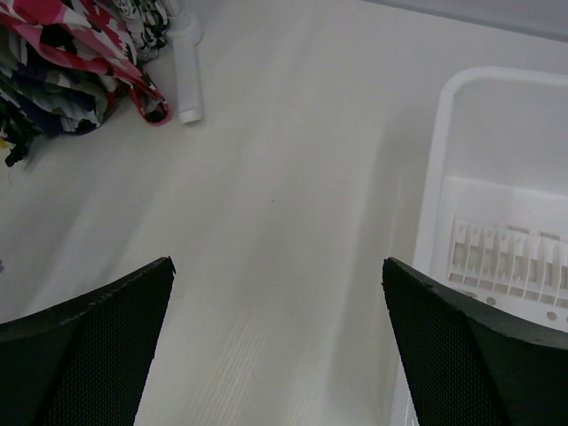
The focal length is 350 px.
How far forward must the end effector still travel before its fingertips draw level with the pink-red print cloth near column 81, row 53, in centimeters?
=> 29.7 cm
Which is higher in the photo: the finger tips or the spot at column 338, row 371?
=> the finger tips
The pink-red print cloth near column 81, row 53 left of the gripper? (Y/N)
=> Y
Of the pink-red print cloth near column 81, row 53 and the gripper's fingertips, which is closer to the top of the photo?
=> the pink-red print cloth near column 81, row 53
